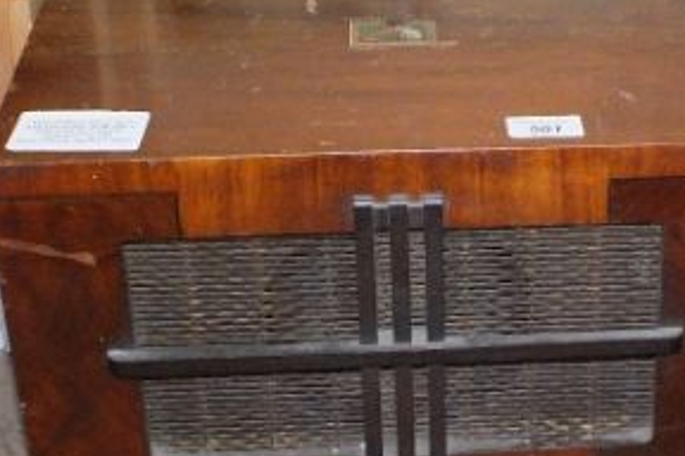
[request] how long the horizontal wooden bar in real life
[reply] 1.0 ft
